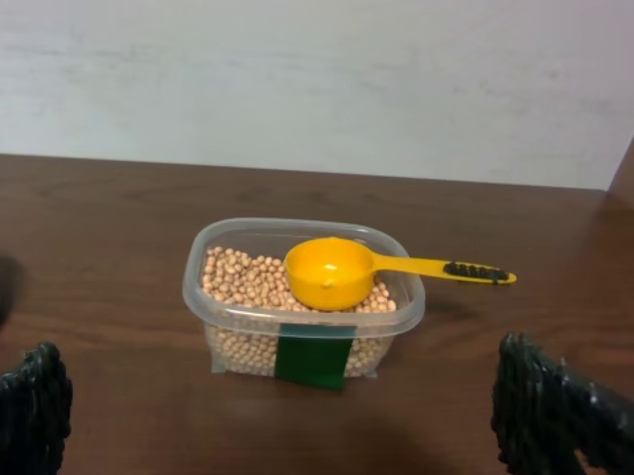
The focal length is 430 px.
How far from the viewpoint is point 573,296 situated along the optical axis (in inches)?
17.37

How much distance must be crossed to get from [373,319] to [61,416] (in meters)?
0.196

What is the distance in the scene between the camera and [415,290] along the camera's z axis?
0.291 m

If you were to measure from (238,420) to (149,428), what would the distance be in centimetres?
5.4

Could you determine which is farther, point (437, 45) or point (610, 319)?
point (437, 45)

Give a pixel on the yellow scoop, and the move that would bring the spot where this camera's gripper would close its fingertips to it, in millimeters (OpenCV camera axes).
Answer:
(332, 272), offset (20, -10, 205)

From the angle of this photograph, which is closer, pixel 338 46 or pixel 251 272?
pixel 251 272

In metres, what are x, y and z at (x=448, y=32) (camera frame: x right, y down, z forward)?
(0.166, -0.262, 0.561)

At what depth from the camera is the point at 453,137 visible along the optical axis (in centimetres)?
64.1

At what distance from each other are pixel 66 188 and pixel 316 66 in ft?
1.149

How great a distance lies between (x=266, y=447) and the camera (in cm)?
25.5

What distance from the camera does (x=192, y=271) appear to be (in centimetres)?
27.7

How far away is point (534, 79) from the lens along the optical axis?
61.3cm

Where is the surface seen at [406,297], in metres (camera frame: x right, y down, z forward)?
(0.060, 0.041, 0.303)

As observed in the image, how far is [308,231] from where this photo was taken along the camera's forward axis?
346 millimetres

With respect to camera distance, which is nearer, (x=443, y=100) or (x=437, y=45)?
(x=437, y=45)

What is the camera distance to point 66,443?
237 mm

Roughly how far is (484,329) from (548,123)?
41.5 centimetres
